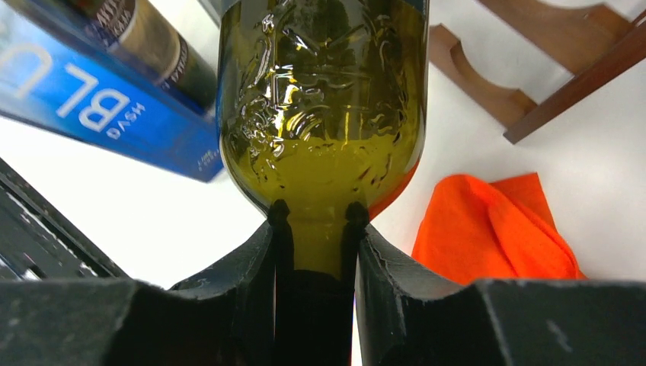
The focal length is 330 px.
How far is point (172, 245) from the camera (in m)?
0.365
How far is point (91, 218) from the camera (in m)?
0.386
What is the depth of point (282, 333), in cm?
10.4
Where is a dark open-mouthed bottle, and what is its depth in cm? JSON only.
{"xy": [321, 103], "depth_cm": 8.9}
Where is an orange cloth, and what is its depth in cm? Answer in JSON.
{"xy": [487, 235], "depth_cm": 26.2}
